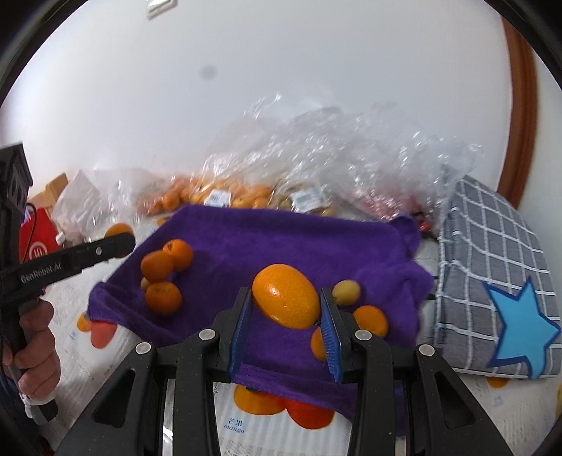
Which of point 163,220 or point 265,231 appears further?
point 163,220

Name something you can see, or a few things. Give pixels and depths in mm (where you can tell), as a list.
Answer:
- purple towel [274,242]: 294 mm
- pale yellow fruit [346,291]: 196 mm
- grey checked cushion [492,253]
- oval orange [286,296]: 107 mm

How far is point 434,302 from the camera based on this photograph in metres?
0.196

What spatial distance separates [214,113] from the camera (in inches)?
14.93

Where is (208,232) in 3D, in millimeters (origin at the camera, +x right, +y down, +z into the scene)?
(-116, -10, 317)

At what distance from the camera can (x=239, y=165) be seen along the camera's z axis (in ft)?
1.244

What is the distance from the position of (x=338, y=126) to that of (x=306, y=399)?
1.187ft

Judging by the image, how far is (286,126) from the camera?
35.6 centimetres

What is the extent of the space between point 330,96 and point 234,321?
39.8 cm

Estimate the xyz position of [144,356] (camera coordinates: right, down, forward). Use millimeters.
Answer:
(-51, 43, 58)

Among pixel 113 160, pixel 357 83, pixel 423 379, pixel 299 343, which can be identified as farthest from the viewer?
pixel 113 160

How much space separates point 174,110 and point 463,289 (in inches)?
23.83

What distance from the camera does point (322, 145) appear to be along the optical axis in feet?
1.094

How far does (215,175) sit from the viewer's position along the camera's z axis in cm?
39.0

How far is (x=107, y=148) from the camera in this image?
45.9 cm

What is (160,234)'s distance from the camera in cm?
28.4

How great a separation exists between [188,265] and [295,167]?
0.233 meters

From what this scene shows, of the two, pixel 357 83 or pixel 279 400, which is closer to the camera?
pixel 279 400
